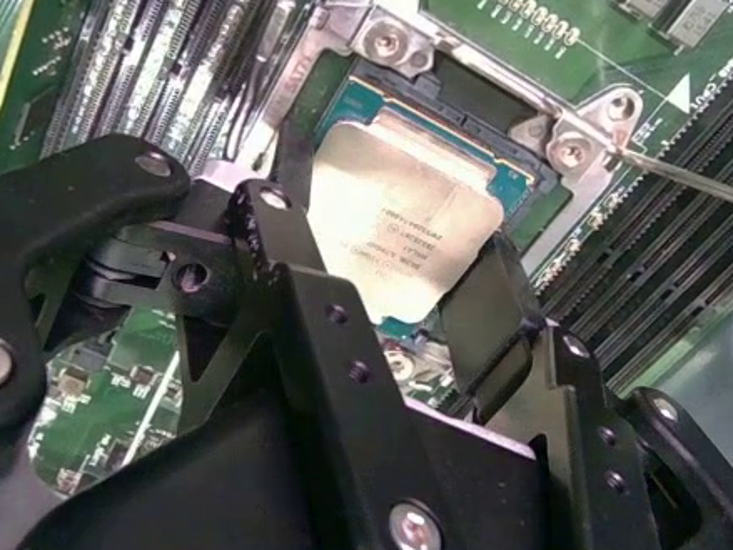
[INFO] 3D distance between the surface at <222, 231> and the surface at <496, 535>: 0.062 meters
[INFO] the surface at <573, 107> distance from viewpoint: 0.142 meters
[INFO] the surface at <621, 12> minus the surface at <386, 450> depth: 0.062 meters
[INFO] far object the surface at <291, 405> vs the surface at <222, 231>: the surface at <222, 231>
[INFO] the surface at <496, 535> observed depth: 0.078 meters
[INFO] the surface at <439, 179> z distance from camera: 0.137 meters
